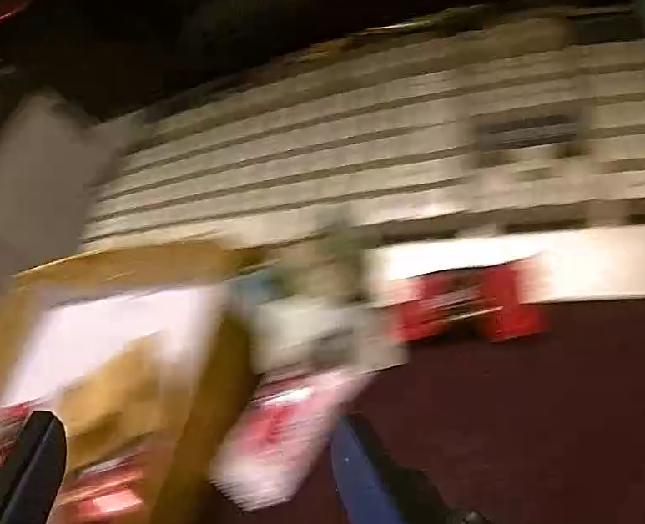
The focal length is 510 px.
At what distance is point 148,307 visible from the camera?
33.7 centimetres

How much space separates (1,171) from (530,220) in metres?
1.09

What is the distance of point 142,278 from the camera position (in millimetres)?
337

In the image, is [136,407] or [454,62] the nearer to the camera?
[136,407]

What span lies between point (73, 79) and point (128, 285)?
205 millimetres

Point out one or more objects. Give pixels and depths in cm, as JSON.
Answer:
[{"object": "pale keyboard", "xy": [370, 140], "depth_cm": 28.7}, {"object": "red packet", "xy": [462, 299], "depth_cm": 22.8}, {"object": "white-and-red sachet", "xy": [279, 440], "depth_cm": 23.1}]

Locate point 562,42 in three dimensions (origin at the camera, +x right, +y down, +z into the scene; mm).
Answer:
(140, -120, 246)

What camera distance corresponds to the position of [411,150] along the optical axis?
271 millimetres

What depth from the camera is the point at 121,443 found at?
0.26 m

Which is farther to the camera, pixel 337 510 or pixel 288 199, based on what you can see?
pixel 288 199

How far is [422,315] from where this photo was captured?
23.6cm

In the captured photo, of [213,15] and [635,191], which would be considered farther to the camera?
[213,15]

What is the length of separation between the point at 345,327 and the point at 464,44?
18.0 centimetres

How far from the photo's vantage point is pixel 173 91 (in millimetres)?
400

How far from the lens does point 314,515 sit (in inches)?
8.20

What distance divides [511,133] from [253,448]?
202 millimetres

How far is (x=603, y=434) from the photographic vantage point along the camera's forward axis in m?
0.17

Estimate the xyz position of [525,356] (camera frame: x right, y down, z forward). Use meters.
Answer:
(0.090, 0.039, 0.210)
